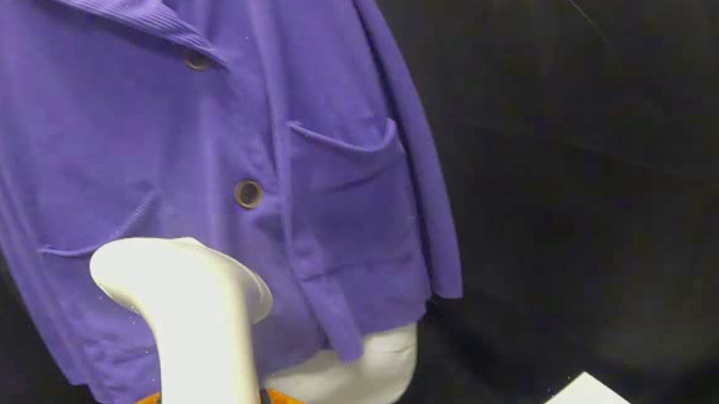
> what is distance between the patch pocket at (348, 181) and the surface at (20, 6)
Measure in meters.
~0.317 m.
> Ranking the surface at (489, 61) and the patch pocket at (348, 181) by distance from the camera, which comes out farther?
The surface at (489, 61).
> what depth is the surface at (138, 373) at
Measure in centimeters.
~30.8 cm.
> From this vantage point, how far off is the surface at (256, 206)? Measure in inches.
~12.0 in.
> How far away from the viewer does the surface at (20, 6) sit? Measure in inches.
~8.1 in.
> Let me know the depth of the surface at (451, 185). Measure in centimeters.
~88.6 cm.
